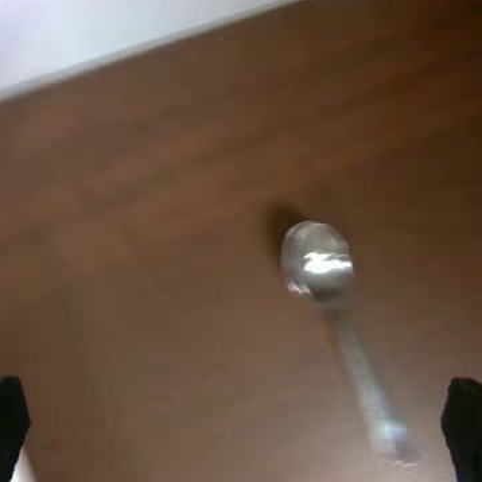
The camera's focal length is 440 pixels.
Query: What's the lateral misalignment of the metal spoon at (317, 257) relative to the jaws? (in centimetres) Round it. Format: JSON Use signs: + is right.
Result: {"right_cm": 6}
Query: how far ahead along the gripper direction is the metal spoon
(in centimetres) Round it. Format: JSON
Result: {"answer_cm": 21}
